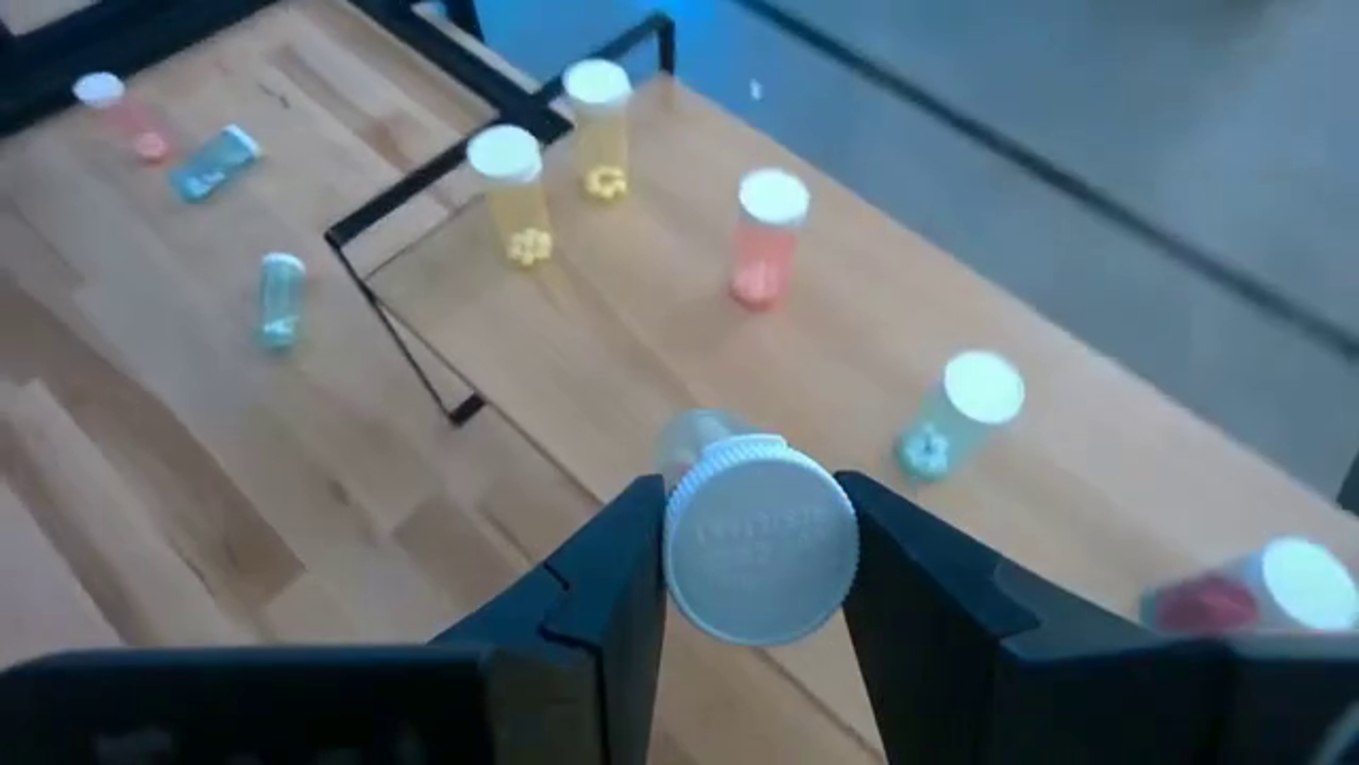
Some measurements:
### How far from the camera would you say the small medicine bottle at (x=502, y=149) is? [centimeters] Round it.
Around 26 centimeters.

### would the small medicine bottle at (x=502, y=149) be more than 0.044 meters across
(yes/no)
no

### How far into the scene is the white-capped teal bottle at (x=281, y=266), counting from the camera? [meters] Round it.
Maybe 0.46 meters.

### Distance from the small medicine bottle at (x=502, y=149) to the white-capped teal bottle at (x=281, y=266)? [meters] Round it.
Straight line: 0.28 meters.

